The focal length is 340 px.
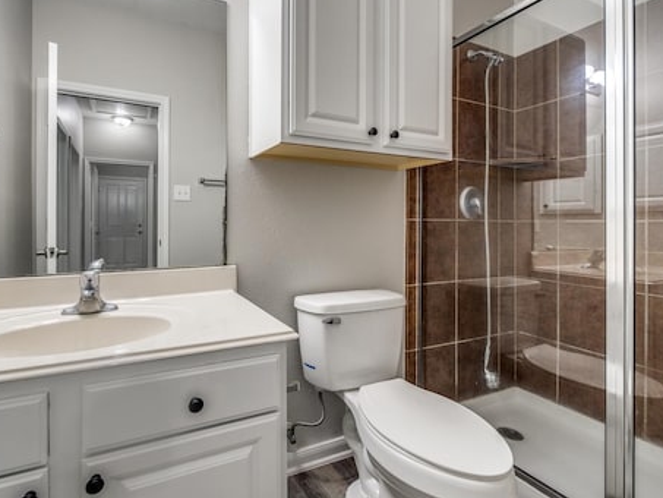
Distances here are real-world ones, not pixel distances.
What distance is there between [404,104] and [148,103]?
951 millimetres

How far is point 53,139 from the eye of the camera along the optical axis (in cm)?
98

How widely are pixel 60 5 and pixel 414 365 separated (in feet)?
6.79

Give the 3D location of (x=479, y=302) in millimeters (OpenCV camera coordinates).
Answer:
(754, 270, 1975)

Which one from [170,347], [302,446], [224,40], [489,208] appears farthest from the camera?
[489,208]

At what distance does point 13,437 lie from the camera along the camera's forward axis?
0.58m

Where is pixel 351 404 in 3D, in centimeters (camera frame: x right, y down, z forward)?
(6, 56, 132)

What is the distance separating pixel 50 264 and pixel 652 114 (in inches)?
87.4

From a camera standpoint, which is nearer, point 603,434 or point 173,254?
point 173,254

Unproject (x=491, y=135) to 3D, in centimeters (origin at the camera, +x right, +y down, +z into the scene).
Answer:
(82, -61, 191)

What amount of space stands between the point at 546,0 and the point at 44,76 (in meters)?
2.03

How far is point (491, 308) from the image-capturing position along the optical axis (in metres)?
2.01

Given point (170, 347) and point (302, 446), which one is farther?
point (302, 446)

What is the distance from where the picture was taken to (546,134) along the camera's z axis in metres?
1.86

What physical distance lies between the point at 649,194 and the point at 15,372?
1979 millimetres

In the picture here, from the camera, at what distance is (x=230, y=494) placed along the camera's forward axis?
827mm

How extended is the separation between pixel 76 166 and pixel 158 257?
0.41 meters

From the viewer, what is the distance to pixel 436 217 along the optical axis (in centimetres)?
182

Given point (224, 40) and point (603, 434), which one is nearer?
point (224, 40)

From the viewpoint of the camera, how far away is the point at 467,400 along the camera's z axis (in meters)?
1.95

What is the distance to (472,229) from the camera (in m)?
1.92

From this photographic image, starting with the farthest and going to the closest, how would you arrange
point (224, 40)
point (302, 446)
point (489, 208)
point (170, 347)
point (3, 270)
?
point (489, 208) > point (302, 446) > point (224, 40) > point (3, 270) > point (170, 347)

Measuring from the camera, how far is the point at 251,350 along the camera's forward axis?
0.82 m
